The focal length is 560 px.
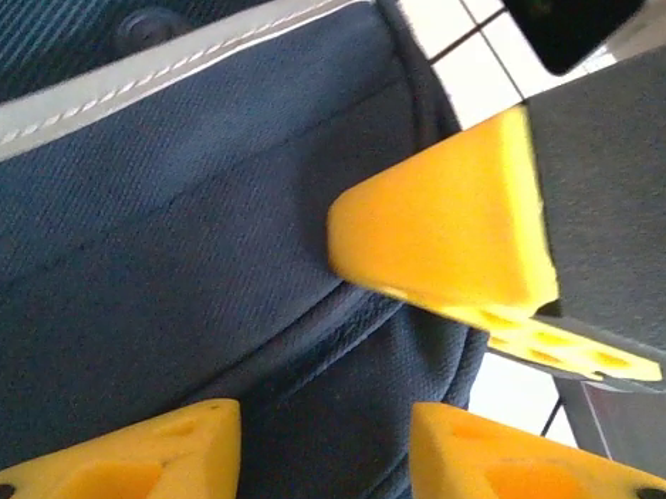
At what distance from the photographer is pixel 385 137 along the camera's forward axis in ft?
0.384

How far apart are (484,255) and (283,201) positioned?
1.51 inches

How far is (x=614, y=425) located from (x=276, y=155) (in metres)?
0.295

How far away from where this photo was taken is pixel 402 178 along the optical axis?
0.097 metres

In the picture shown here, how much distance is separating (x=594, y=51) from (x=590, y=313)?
0.323ft

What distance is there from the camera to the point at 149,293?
93 millimetres

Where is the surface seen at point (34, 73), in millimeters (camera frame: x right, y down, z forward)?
(-51, -30, 93)

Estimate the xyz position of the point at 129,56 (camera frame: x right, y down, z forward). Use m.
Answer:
(-0.037, -0.035, 0.098)

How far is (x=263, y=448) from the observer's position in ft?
0.320

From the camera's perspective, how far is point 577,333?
0.087 meters

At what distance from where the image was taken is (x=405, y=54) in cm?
12.2

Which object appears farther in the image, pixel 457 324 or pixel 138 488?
pixel 457 324

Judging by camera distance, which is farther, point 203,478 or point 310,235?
point 310,235

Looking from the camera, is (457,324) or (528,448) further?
(457,324)

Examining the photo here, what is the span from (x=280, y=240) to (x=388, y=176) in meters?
0.023

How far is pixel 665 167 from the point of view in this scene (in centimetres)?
9.1

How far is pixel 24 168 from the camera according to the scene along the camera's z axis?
90 mm

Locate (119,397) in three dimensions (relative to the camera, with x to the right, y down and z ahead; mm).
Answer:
(-34, 23, 88)

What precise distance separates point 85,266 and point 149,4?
0.171ft

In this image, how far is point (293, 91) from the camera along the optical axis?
0.359 ft

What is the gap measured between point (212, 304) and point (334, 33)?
0.061 metres
